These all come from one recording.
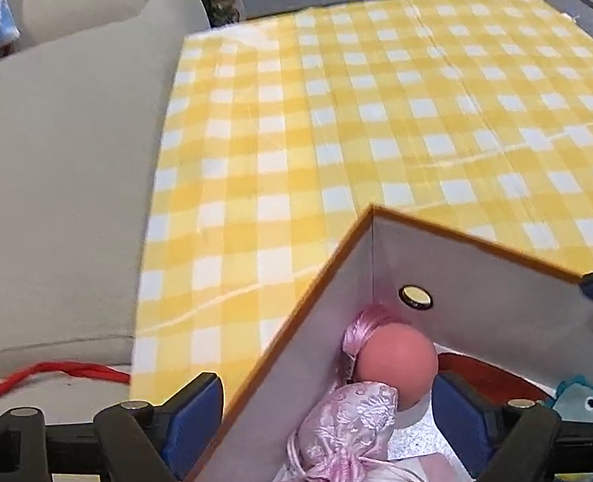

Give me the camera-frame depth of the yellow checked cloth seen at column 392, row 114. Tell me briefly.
Roughly 19.6 in from the viewpoint.
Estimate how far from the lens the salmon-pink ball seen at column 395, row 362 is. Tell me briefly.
10.7 in.
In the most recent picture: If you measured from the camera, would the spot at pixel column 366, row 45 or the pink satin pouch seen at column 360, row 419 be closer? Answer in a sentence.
The nearer one is the pink satin pouch seen at column 360, row 419.
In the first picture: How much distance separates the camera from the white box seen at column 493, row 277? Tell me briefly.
Roughly 9.9 in from the viewpoint.
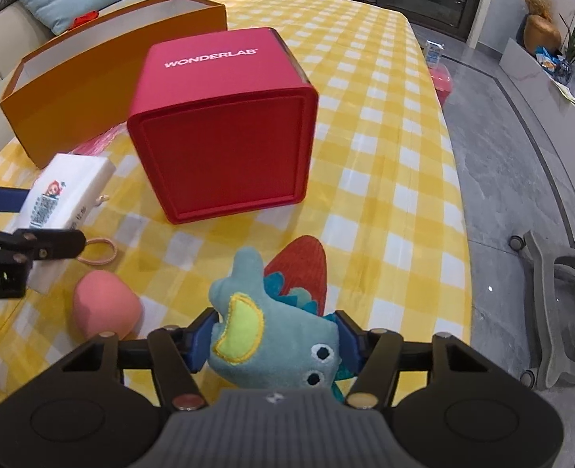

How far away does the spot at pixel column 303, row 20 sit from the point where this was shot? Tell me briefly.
20.8 in from the camera.
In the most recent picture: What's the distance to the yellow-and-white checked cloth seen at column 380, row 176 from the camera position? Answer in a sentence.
It's 10.7 in away.
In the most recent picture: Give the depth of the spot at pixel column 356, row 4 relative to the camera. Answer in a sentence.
The camera is 26.2 in from the spot at pixel column 356, row 4.
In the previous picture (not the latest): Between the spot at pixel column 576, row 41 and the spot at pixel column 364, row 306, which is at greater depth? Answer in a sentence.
I think the spot at pixel column 576, row 41.
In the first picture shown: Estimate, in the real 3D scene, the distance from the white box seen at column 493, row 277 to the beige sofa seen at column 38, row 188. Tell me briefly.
About 17.8 in, straight-line.
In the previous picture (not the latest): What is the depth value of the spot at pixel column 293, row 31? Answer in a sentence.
The depth is 25.8 in.
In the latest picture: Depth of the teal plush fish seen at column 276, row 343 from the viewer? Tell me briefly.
Close to 4.8 in.
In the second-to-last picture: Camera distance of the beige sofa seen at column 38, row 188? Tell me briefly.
Somewhere near 19.2 in.
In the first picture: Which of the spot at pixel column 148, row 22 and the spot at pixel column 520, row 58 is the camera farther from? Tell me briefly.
Farther: the spot at pixel column 148, row 22
